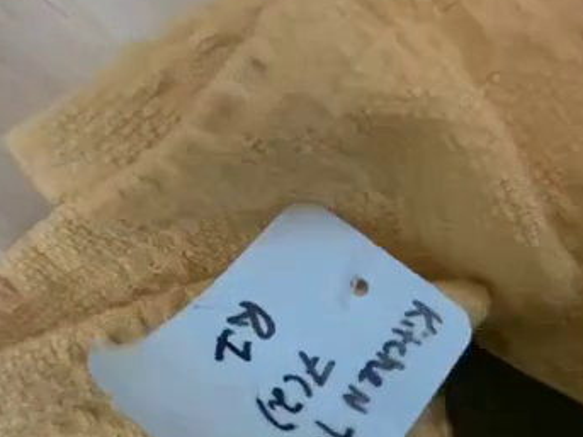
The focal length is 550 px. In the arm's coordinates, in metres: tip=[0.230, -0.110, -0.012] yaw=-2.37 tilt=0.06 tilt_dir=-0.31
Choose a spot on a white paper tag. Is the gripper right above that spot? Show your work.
White paper tag: pixel (291, 374)
Spot straight below the gripper: (374, 374)
Error right in the image ≈ -0.014 m
Error up in the image ≈ 0.013 m
Image right, in the arm's axes = (cos(yaw), sin(yaw)) = (cos(-2.37), sin(-2.37)) = (-0.717, -0.697)
Image up, in the arm's axes = (-sin(yaw), cos(yaw)) = (0.697, -0.717)
Move = error right × image right + error up × image up = -0.014 × (-0.717, -0.697) + 0.013 × (0.697, -0.717) = (0.019, 0.000) m
Goal = tip + move = (0.230, -0.110) + (0.019, 0.000) = (0.249, -0.110) m
Length of the move = √(0.019² + 0.000²) = 0.019 m
Lined up (within 0.02 m)? 0.019 < 0.02, so yes
